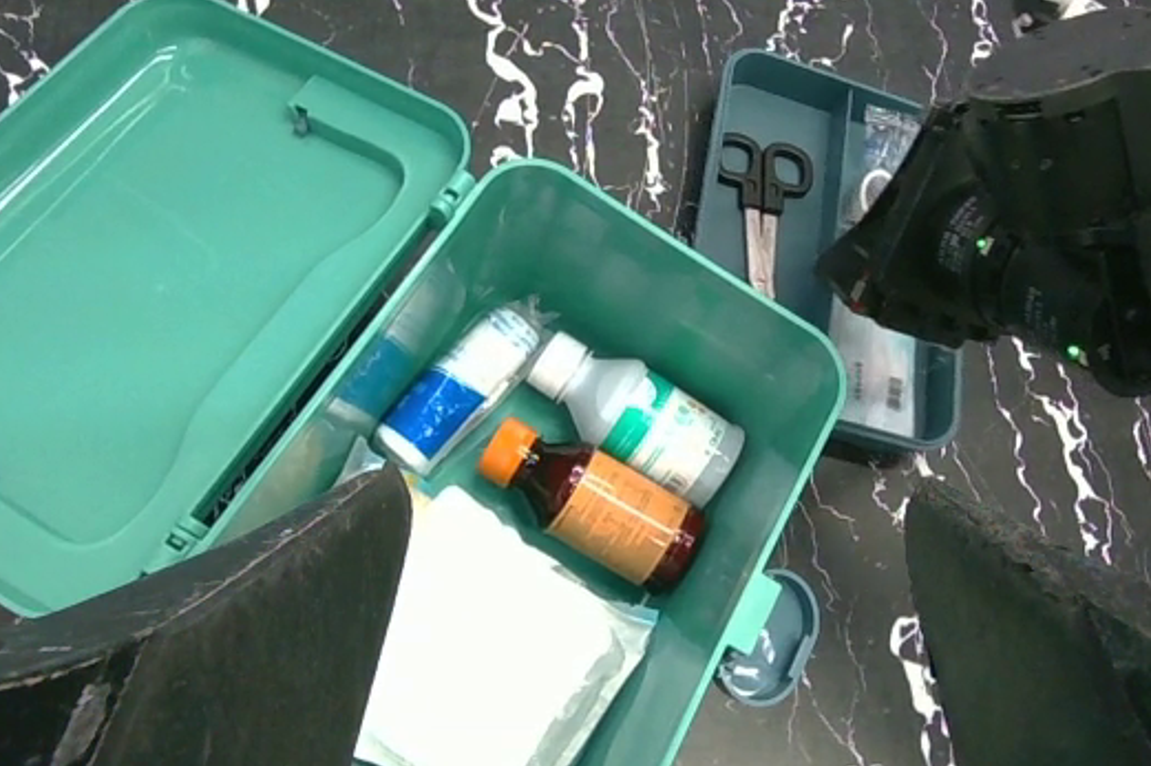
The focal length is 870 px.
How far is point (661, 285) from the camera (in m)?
0.349
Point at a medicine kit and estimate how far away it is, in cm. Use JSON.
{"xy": [239, 235], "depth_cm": 33.5}
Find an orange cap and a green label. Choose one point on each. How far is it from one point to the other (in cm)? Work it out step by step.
Orange cap: at (509, 449), depth ≈ 37.0 cm
Green label: at (650, 394), depth ≈ 38.6 cm
Offset in the image plane ≈ 6.4 cm
Depth offset = 38.6 − 37.0 = 1.6 cm
Distance = √(offset in the image plane² + depth offset²) = √(6.4² + 1.6²) = 6.6 cm
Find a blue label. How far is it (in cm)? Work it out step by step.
Location: (436, 409)
Edges: (407, 439), (457, 383)
Size in the image = √((457 − 407)² + (439 − 383)²) = 75 px
Real size ≈ 3.2 cm
Depth = focal length × real size ÷ size in the image = 870 × 3.2 ÷ 75 = 37.1 cm
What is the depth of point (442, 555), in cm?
31.4
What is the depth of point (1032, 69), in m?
0.258
